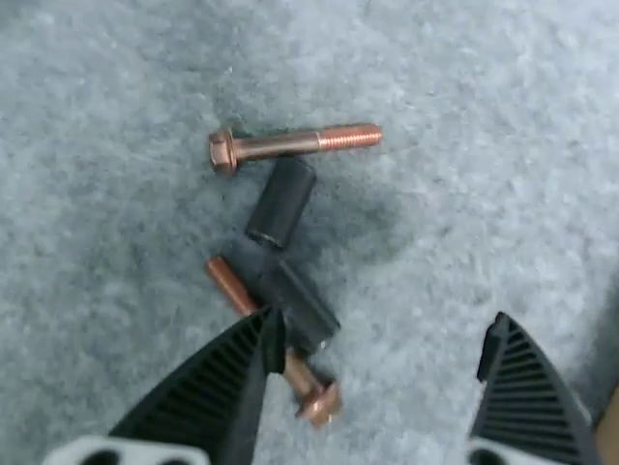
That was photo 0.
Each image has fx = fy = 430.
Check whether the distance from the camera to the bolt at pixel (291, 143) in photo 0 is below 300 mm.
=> Yes
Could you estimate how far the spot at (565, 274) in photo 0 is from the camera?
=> 194 mm
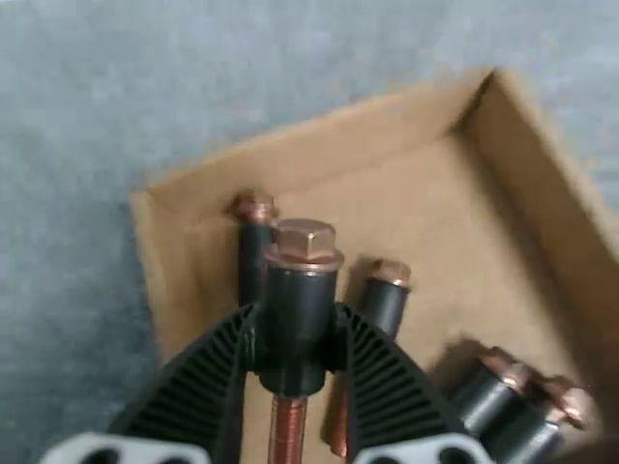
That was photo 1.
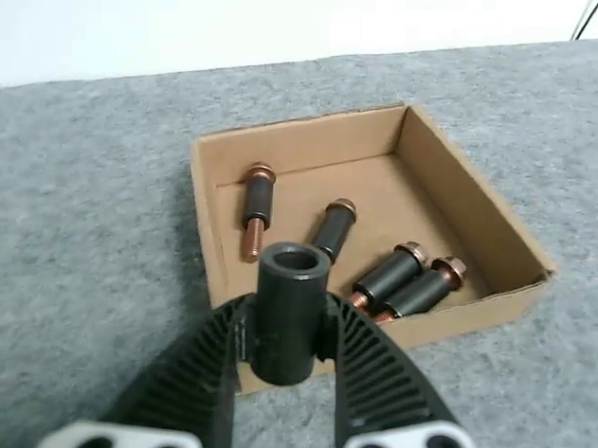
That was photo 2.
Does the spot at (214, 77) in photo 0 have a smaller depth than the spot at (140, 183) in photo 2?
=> Yes
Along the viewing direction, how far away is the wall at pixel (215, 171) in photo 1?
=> 172 mm
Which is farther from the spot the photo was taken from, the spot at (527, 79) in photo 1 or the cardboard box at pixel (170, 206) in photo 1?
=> The spot at (527, 79) in photo 1
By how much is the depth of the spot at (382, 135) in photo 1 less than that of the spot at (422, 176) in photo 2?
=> 98 mm
